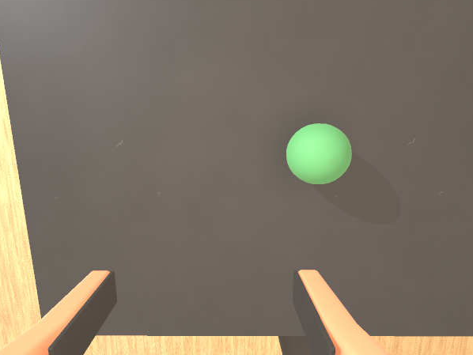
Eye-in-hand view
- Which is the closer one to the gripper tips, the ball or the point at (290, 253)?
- The ball
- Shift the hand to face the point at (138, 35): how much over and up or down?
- 0.078 m to the left, then 0.155 m up
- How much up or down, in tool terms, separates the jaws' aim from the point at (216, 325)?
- 0.172 m down
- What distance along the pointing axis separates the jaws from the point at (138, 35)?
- 0.157 m
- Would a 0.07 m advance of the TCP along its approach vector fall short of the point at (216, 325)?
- Yes
